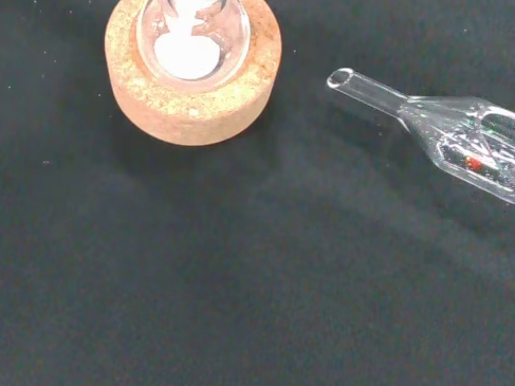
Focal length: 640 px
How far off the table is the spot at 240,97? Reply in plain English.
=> Its height is 2.9 centimeters.
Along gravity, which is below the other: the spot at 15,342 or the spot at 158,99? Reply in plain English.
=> The spot at 15,342 is lower.
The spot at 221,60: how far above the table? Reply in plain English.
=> It's 3.2 centimeters up.
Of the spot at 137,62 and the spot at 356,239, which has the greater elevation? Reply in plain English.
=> The spot at 137,62 is higher.
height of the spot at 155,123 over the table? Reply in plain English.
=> Its height is 1.6 centimeters.
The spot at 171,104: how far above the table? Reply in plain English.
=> It's 2.8 centimeters up.
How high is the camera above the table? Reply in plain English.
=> It's 27.5 centimeters up.
